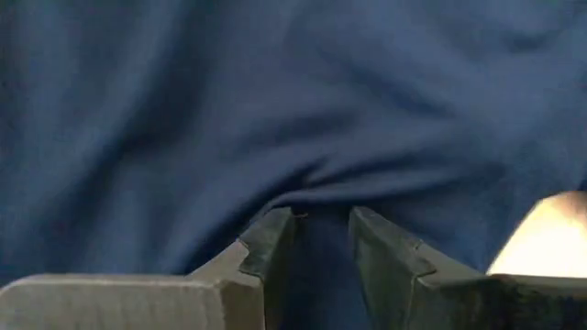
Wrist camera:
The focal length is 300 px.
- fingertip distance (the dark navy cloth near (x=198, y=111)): 5.9 cm.
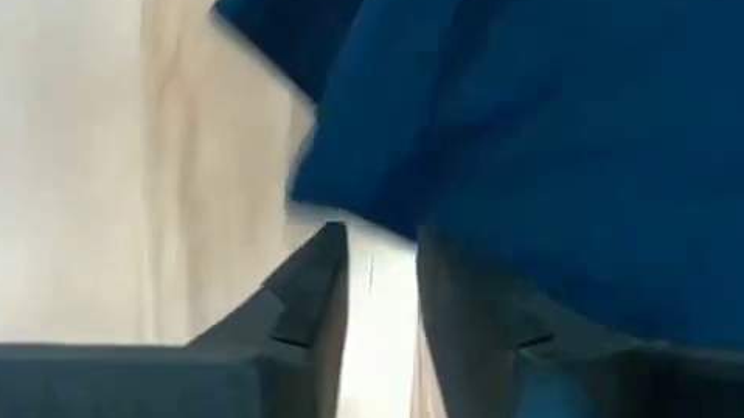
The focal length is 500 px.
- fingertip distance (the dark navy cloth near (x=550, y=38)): 8.1 cm.
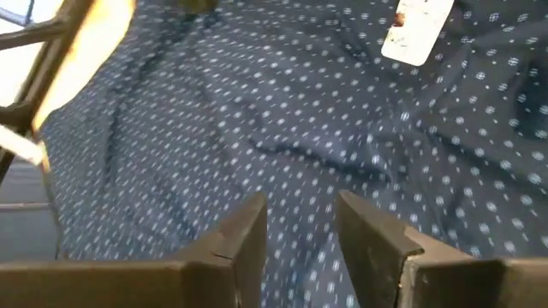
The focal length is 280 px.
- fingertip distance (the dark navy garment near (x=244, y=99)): 20.0 cm.
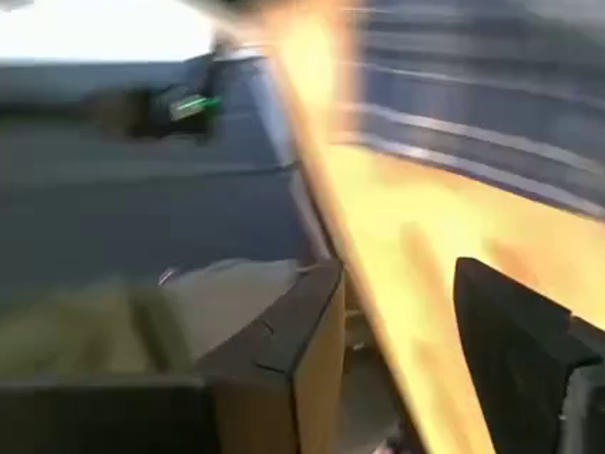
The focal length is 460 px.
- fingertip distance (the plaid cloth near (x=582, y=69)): 13.4 cm.
